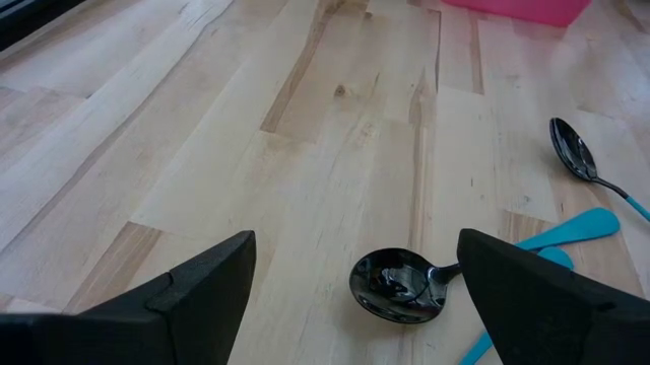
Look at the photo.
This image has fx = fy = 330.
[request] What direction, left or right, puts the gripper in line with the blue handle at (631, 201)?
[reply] Right
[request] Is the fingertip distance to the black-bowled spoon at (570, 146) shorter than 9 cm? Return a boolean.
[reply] False
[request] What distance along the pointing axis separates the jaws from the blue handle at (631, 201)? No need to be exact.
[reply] About 12 cm
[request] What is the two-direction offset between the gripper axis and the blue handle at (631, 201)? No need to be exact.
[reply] Right: 20 cm; down: 3 cm
